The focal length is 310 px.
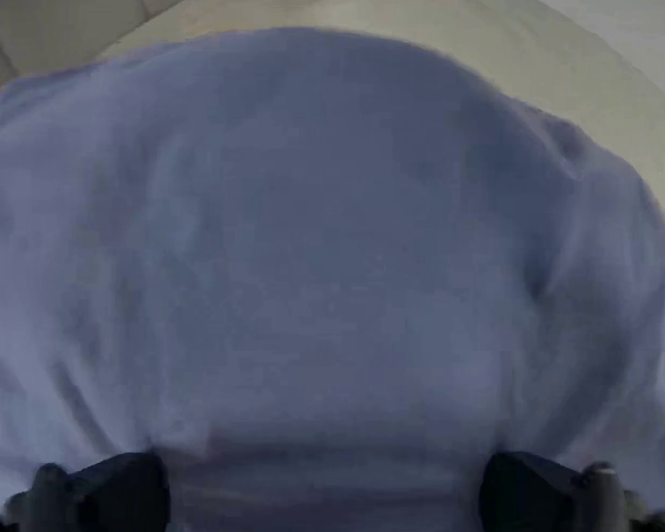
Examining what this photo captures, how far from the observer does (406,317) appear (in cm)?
8.3

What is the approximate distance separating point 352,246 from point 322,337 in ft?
0.091

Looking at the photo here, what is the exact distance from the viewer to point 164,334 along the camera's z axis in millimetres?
81

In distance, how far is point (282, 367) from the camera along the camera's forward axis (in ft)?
0.250

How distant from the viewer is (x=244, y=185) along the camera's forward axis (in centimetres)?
9.6

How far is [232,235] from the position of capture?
9.0 cm

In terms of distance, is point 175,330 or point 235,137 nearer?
point 175,330

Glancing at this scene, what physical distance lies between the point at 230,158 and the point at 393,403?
0.094 meters

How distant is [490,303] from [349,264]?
0.046 meters

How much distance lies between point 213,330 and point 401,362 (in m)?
0.053

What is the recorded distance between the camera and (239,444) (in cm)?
7.1

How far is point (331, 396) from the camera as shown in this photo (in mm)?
74

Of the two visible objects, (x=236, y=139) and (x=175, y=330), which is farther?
(x=236, y=139)

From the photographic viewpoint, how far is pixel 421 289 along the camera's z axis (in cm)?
8.6

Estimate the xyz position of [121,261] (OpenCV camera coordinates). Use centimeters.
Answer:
(-7.3, -0.4, 9.0)

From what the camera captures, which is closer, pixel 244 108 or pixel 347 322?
pixel 347 322

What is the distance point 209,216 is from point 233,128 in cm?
3.8

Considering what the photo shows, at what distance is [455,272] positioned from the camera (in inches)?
3.53

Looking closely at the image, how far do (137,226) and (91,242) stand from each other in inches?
0.85

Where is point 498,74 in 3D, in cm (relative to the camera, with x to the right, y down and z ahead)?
(9.9, -12.0, 14.7)

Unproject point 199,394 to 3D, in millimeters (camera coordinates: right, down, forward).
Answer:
(-37, 34, 74)
